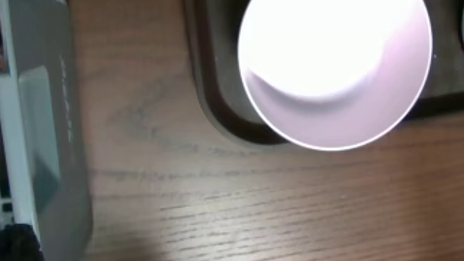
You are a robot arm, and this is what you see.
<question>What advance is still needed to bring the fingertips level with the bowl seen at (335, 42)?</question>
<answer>Approximately 8.7 in.</answer>
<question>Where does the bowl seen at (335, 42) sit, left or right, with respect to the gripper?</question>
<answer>right</answer>
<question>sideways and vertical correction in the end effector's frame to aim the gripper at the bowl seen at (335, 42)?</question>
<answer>2.2 in right and 1.7 in down.</answer>
